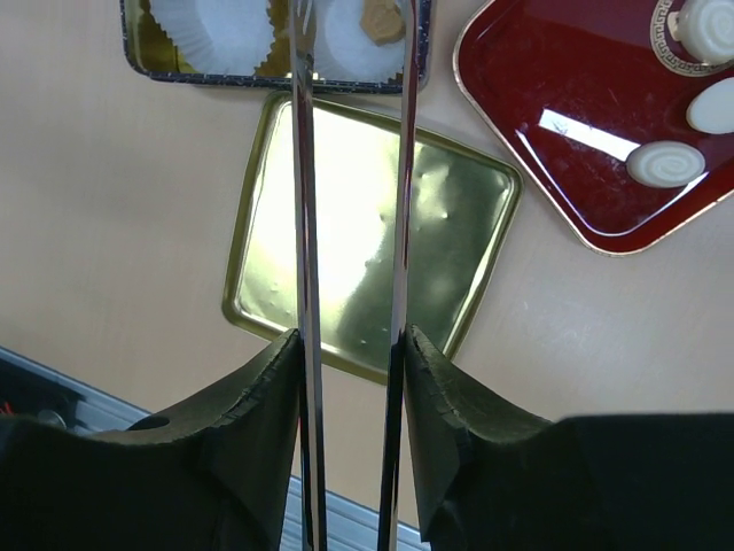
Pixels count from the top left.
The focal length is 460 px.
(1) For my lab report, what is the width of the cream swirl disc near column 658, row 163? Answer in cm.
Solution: 2.5 cm
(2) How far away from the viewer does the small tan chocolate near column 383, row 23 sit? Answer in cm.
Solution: 25.6 cm
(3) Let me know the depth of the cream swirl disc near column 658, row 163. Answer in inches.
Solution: 9.9 in
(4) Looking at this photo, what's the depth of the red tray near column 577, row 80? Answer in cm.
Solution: 25.9 cm
